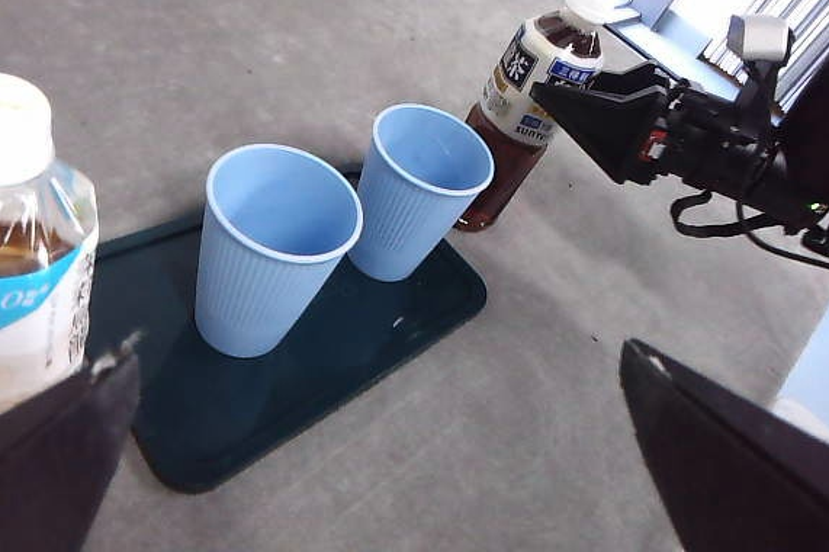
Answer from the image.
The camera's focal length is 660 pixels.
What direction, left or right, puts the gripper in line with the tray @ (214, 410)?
left
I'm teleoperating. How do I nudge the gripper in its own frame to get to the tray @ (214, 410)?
9.4 centimetres left, 16.5 centimetres down, 19.9 centimetres forward
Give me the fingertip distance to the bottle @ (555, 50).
36.4 centimetres
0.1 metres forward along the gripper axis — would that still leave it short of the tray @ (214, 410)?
yes
